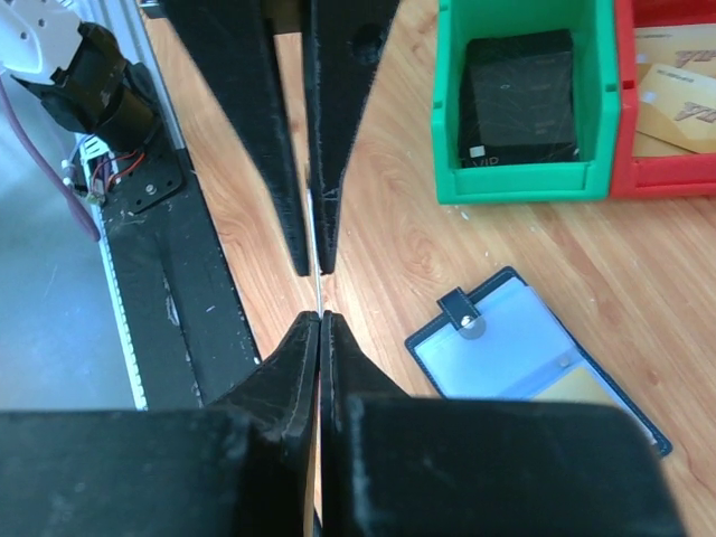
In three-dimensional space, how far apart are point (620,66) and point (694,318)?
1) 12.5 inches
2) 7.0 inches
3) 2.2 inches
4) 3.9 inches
2) 7.0 inches
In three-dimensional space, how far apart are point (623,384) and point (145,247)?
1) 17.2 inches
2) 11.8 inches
1) 17.2 inches
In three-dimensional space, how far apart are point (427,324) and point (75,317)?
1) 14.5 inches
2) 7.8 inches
1) 14.5 inches
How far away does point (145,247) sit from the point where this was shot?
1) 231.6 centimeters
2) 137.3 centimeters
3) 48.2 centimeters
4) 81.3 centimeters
3) 48.2 centimeters
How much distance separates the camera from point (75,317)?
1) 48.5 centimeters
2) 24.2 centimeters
1) 48.5 centimeters
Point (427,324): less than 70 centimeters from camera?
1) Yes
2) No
1) Yes
